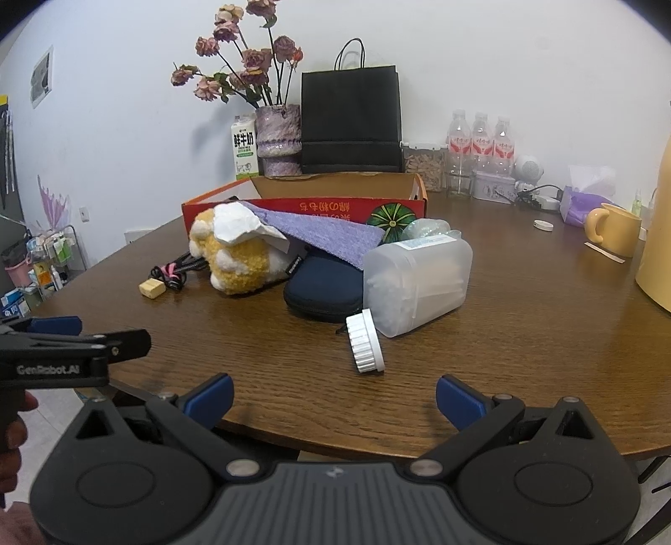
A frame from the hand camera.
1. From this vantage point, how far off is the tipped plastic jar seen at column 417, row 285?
21.7 centimeters
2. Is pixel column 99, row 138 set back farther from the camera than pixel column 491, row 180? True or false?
true
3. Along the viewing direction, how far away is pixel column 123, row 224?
121.2 centimeters
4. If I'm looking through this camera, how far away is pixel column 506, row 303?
27.3 centimeters
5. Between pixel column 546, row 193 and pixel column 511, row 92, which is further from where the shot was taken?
pixel column 546, row 193
